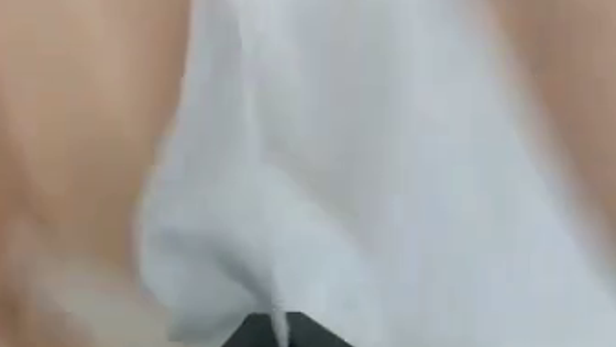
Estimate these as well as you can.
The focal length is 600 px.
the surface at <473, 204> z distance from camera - 222 mm
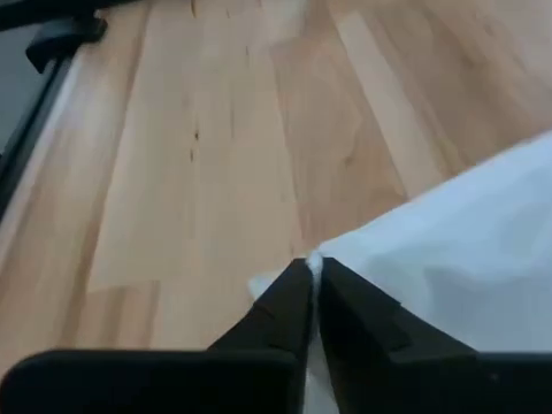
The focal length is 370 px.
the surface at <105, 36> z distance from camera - 283 mm
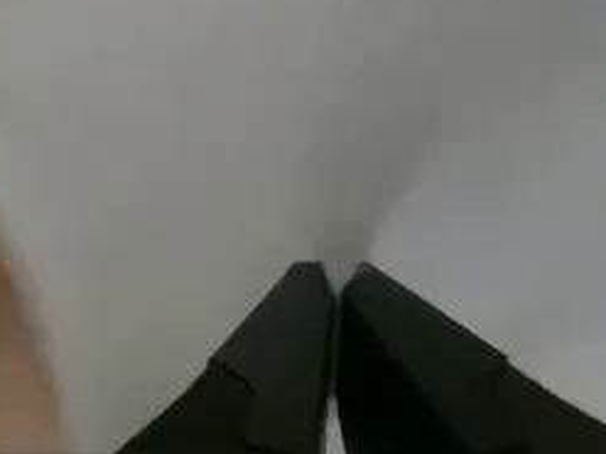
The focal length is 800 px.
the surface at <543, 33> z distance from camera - 161 mm
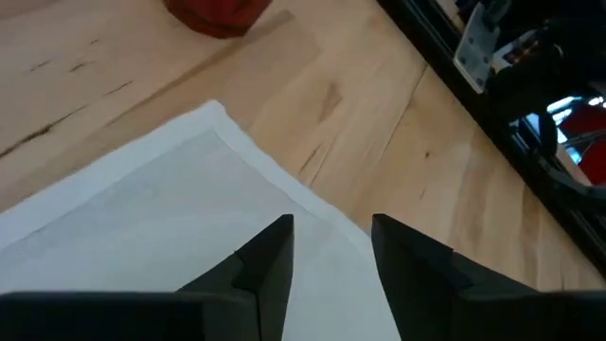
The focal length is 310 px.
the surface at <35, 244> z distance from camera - 112 mm
